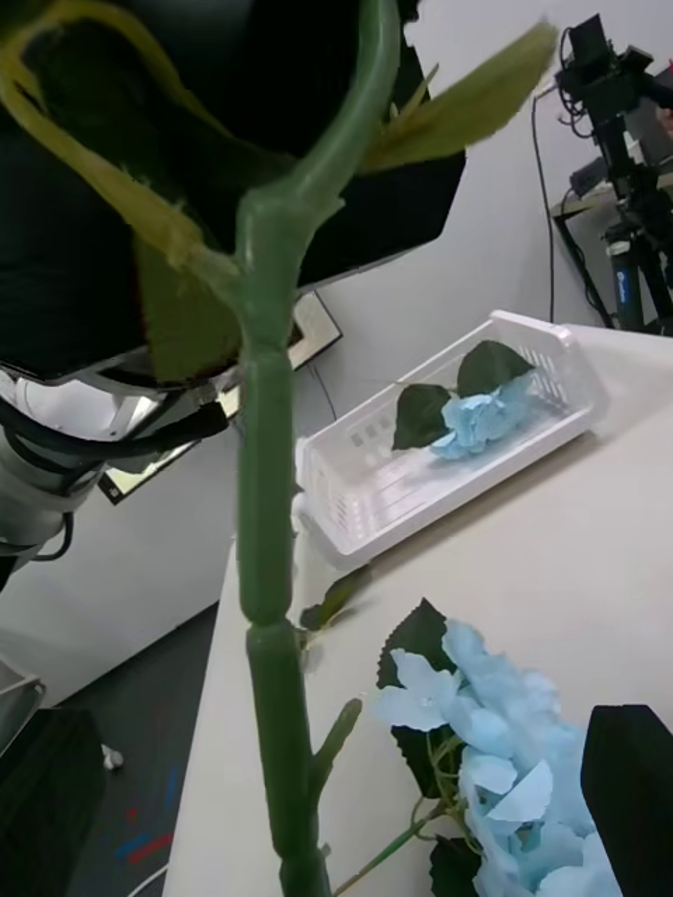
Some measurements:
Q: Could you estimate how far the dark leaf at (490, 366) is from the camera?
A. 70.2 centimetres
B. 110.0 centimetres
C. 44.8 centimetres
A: A. 70.2 centimetres
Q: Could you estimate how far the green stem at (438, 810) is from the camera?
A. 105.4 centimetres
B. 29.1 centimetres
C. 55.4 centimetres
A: B. 29.1 centimetres
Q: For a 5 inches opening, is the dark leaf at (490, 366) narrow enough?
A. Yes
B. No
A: A. Yes
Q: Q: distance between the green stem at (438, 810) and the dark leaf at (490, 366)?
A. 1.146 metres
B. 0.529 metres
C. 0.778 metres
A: B. 0.529 metres
